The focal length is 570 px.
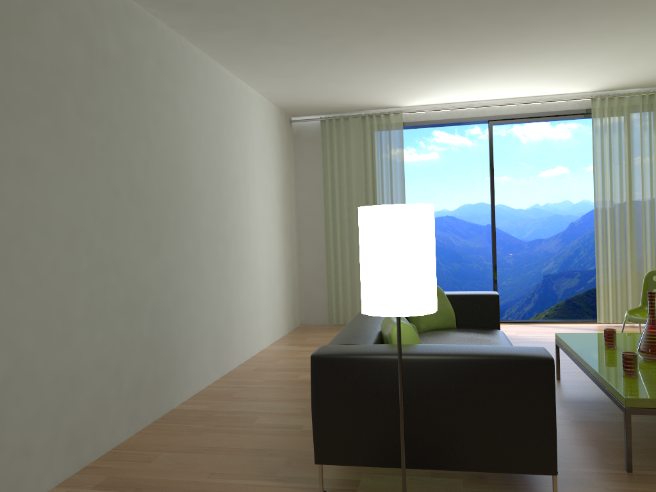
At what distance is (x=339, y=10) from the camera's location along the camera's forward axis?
3789 millimetres

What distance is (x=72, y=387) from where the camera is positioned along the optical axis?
2832mm

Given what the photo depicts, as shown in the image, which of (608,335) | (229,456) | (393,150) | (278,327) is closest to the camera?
(229,456)

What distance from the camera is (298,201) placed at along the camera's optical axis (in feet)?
23.8

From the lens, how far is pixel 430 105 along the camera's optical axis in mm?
6759

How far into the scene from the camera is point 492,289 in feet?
42.0

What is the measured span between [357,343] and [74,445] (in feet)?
4.95

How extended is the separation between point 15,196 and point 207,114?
2281 millimetres

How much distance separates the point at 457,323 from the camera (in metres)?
4.60

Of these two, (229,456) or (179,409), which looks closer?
(229,456)

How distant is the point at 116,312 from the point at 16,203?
95 cm

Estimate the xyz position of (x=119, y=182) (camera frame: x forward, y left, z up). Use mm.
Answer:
(3304, 1213, 367)

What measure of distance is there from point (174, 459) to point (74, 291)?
101 centimetres

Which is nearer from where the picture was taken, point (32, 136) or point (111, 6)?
point (32, 136)

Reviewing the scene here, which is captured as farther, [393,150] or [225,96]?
[393,150]

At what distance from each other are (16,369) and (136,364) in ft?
3.24

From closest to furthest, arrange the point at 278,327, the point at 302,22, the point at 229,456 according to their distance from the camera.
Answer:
the point at 229,456 < the point at 302,22 < the point at 278,327

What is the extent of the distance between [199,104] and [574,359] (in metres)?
3.26

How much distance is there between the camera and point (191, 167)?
167 inches

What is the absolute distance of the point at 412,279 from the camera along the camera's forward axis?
2.00 metres

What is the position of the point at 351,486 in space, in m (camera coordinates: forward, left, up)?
(2.58, -0.11, -1.09)

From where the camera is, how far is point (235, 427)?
11.3ft

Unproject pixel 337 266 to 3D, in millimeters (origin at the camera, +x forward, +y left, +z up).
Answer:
(7064, -116, -259)
